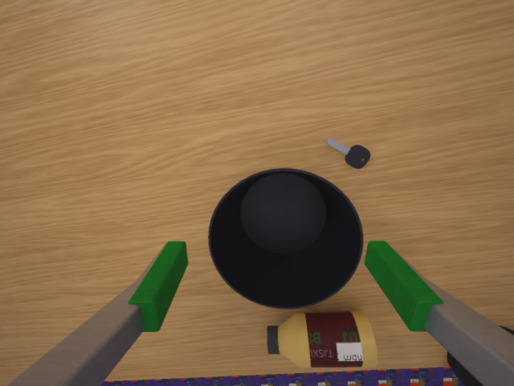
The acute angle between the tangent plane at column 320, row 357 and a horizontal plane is 7°.
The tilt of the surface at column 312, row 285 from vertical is 10°.
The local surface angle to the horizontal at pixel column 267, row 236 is 0°.
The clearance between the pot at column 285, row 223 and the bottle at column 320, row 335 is 6 centimetres.
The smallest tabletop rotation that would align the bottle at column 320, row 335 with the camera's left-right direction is 7°.
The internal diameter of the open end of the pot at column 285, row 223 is 13 centimetres.
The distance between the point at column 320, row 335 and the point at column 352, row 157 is 20 centimetres.
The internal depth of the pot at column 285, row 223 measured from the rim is 7 centimetres.
